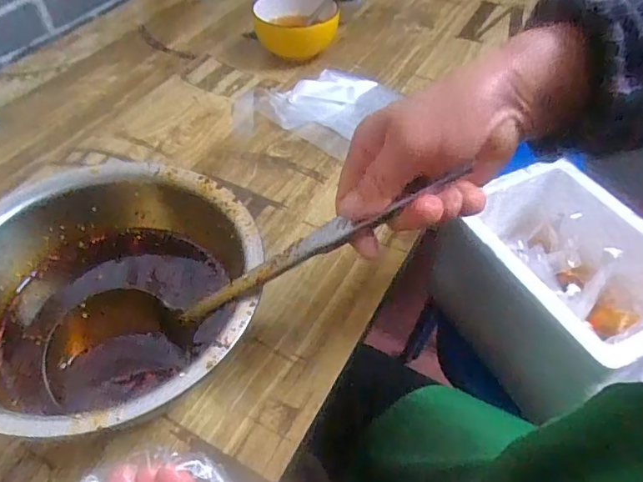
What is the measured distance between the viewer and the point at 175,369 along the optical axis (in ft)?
1.14

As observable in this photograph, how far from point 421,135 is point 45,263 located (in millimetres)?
321

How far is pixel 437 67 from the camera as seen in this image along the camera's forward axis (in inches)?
26.71

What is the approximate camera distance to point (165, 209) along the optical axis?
0.43 meters

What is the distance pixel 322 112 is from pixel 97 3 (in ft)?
1.42

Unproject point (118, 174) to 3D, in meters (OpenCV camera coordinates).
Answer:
(-0.166, -0.054, 0.409)

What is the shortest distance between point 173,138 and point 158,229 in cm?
17.5

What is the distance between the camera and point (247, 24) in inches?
29.18

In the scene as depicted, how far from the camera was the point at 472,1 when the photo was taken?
32.66 inches

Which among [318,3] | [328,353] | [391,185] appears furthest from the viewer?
[318,3]

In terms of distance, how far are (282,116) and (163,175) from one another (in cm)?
22.6

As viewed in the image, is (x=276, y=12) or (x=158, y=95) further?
(x=276, y=12)

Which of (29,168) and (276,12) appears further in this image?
(276,12)

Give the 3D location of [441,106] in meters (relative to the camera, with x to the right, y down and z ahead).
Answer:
(0.063, -0.071, 0.271)

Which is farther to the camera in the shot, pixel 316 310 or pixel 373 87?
pixel 373 87

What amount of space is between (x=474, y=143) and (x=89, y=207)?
0.31 metres

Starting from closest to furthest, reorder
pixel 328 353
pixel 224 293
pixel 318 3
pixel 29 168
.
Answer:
pixel 224 293, pixel 328 353, pixel 29 168, pixel 318 3

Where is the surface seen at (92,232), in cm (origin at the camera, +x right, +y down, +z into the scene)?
(-19.3, -0.7, 42.1)

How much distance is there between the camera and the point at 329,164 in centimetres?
54.4

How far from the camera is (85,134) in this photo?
572mm

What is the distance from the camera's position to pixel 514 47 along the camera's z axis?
28.5cm

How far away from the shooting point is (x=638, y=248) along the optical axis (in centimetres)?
67.5

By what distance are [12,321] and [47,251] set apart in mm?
63
